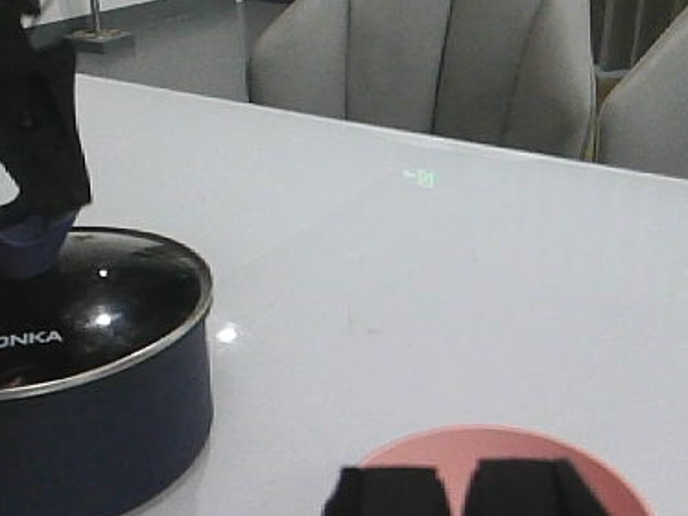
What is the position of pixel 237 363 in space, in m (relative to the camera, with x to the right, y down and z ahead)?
(-0.066, 0.066, 0.573)

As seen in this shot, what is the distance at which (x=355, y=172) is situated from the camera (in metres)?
0.879

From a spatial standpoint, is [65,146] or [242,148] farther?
[242,148]

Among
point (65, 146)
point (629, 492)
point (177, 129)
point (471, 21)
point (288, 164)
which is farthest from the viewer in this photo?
point (471, 21)

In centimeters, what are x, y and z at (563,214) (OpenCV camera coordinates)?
(19.2, -3.8, 78.3)

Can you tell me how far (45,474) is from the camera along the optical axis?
0.407 metres

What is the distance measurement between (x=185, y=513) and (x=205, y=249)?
306 mm

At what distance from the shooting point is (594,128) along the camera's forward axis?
108.3 cm

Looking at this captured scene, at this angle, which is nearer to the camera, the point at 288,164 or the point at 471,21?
the point at 288,164

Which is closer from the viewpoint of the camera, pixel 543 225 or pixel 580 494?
pixel 580 494

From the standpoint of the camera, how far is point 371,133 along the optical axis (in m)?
0.981

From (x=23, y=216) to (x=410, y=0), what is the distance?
919 millimetres

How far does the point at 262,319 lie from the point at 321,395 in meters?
0.101

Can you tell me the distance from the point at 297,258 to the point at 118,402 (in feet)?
1.031

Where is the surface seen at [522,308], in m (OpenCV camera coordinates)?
(0.126, 0.036, 0.630)

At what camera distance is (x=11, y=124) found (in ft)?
1.280

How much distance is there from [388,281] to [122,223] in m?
0.239

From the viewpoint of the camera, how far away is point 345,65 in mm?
1284

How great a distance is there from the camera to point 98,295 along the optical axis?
1.449 ft

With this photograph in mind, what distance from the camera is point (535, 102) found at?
3.720 feet

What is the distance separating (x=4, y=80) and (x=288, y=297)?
304 millimetres

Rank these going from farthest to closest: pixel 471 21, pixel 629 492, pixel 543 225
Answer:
pixel 471 21, pixel 543 225, pixel 629 492

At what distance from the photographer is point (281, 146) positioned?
0.945 m
